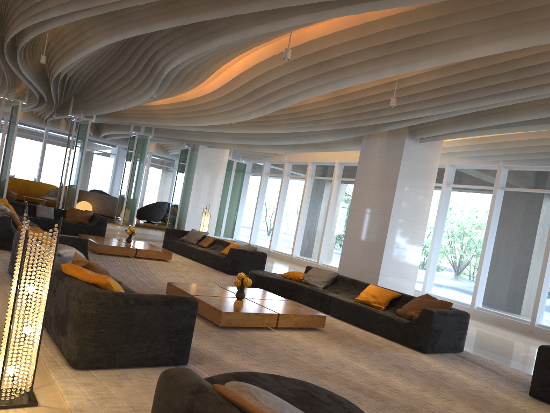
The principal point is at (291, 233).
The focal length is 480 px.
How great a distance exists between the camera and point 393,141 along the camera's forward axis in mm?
10108

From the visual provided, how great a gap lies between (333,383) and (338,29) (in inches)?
174

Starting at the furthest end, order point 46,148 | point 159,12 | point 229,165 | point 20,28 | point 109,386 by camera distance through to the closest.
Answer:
point 46,148
point 229,165
point 20,28
point 159,12
point 109,386

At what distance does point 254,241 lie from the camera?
18520 mm

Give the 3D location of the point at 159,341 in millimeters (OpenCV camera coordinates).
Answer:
(-1056, 855, 3804)

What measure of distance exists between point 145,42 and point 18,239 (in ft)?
13.8

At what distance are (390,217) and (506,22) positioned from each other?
17.9 ft

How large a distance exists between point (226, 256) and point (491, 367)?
19.3 feet

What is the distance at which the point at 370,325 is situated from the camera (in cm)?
688

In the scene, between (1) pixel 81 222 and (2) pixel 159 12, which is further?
(1) pixel 81 222

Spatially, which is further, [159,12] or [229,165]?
[229,165]

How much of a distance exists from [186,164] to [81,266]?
13.7 m

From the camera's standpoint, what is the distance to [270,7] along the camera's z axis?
4.95 m

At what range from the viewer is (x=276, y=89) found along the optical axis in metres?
8.63

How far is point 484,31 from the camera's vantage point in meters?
4.92

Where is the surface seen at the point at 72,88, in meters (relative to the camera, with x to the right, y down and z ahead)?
(-6.50, -4.31, 14.13)

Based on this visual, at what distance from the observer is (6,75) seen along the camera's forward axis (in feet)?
37.1

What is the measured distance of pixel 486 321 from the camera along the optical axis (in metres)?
10.5

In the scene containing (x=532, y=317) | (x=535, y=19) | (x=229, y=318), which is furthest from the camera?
(x=532, y=317)

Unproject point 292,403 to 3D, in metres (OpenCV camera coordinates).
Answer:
(0.01, 0.99, 2.79)

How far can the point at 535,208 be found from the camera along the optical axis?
10.2m

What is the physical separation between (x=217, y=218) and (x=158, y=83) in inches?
384

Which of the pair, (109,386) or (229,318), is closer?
(109,386)
